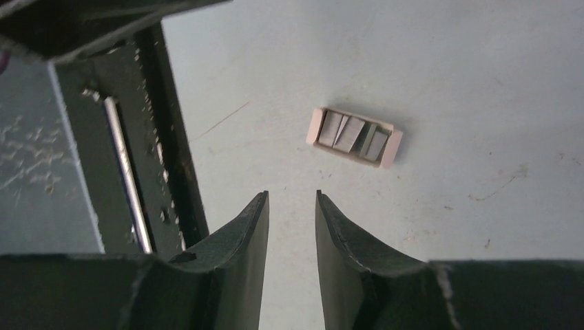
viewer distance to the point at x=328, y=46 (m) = 0.228
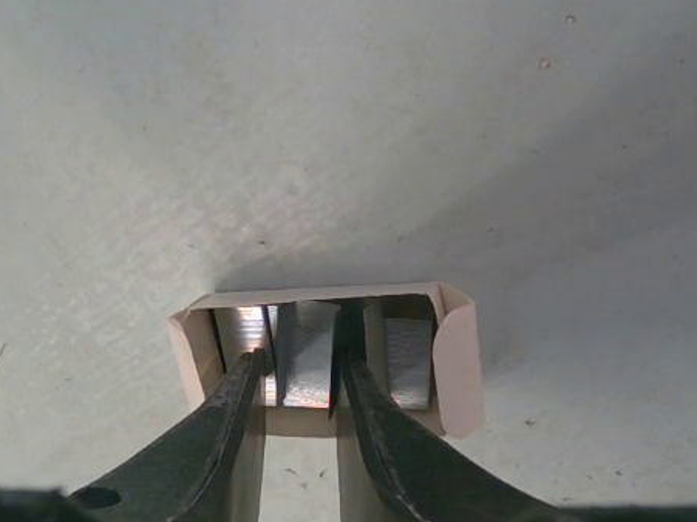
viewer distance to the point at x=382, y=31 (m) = 0.129
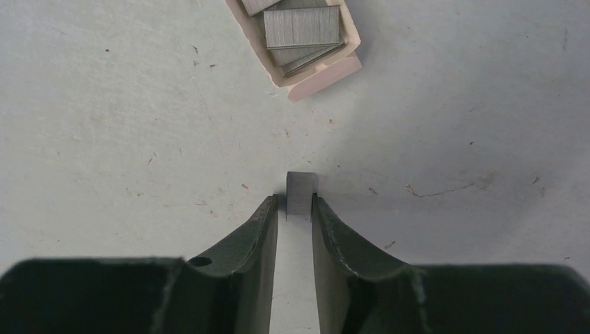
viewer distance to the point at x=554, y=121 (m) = 0.126
